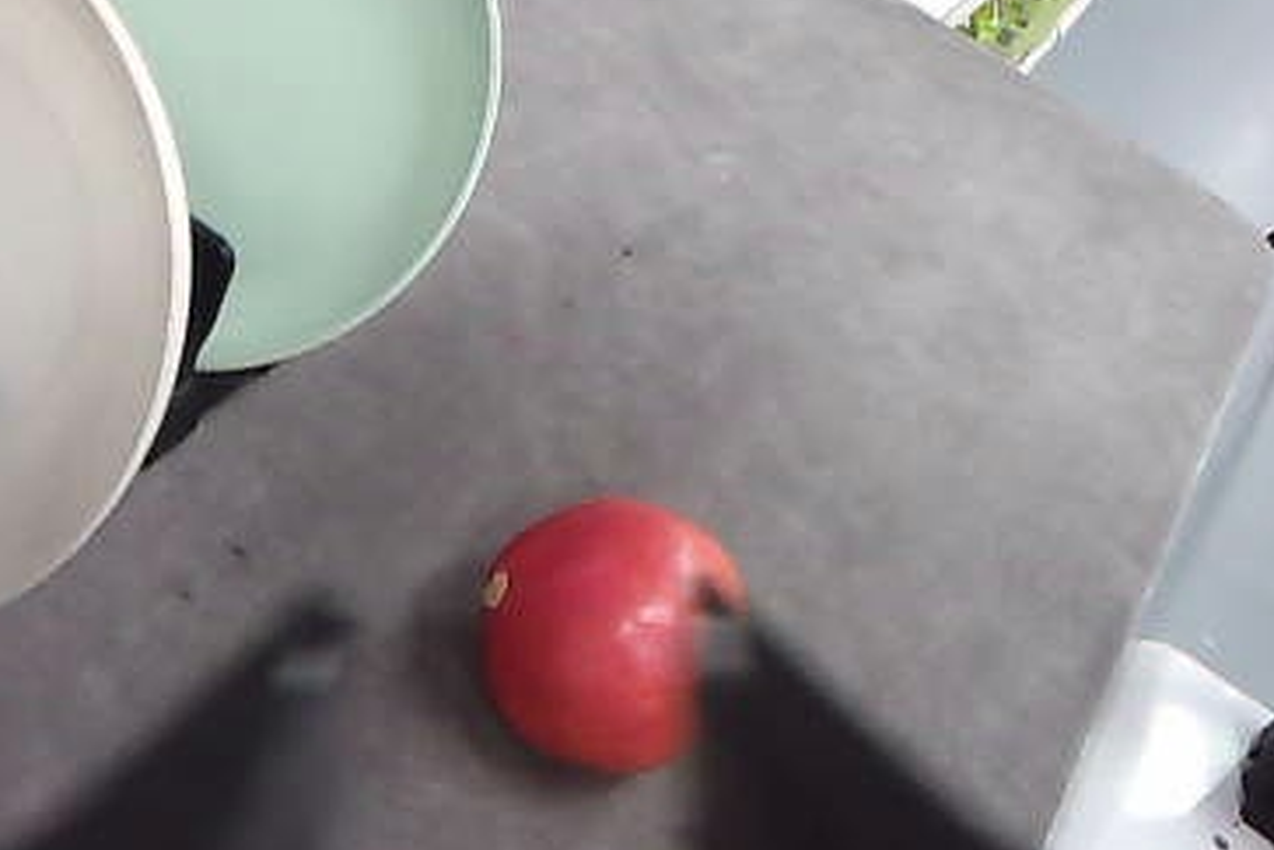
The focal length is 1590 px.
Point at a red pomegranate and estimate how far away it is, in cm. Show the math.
Pixel: (596, 592)
Edge pixels: (552, 755), (645, 506)
Size in the image = √((645 − 552)² + (755 − 506)²) = 266 px
Actual size ≈ 7.7 cm
Distance = focal length × actual size / size in the image = 1590 × 7.7 / 266 = 46.0 cm
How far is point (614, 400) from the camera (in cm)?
62.1
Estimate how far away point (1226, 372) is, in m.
0.78
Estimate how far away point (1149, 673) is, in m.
0.60
